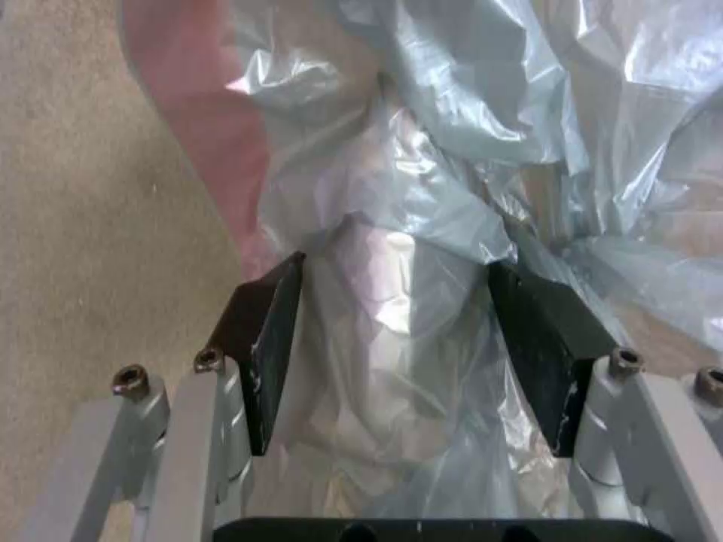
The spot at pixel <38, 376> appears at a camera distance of 29.4 cm.
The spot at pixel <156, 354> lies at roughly 31.6 cm from the camera.
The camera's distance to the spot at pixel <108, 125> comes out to 33.1 cm.
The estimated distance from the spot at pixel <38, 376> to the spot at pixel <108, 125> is 17.0 cm.
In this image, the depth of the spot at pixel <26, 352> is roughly 29.4 cm.
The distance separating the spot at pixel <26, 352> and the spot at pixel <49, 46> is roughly 20.3 cm.
